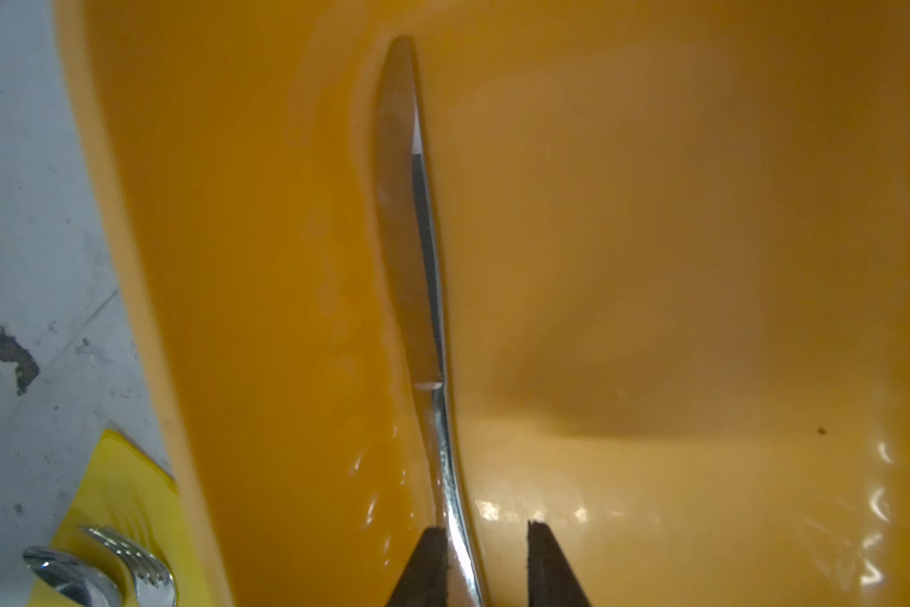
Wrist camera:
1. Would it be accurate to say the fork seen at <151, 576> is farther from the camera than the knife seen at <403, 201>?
Yes
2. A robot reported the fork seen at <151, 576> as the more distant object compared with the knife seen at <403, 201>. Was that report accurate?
Yes
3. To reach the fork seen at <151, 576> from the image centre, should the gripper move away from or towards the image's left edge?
Towards
